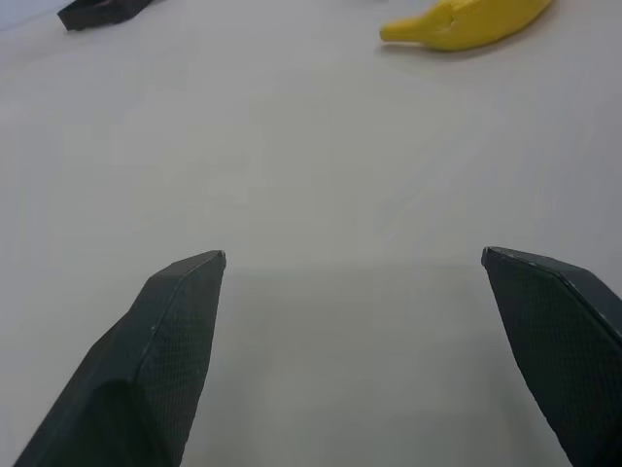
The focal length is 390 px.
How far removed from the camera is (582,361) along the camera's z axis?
0.07 m

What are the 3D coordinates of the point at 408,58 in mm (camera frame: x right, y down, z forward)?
(55, -98, 213)

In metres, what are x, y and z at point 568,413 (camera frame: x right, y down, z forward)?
(0.047, 0.032, 0.068)

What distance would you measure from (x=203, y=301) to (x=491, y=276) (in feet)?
0.23

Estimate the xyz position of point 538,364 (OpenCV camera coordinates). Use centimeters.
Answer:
(4.6, 2.6, 7.6)

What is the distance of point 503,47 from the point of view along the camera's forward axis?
0.20 m

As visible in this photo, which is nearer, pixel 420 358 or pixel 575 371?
pixel 575 371

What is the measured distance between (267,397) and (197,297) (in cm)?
3.4

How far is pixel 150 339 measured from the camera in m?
0.06

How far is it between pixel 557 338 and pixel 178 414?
7.1 cm

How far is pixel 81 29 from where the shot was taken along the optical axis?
414mm

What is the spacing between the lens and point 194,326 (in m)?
0.08

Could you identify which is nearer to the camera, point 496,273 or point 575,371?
point 575,371

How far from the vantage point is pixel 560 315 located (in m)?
0.07

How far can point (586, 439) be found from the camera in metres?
0.07

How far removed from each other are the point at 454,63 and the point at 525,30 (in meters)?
0.05

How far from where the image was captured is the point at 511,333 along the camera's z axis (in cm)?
8.6

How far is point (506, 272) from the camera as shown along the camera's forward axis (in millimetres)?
88

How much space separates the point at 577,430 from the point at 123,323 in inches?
3.16

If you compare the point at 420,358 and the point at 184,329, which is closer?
the point at 184,329
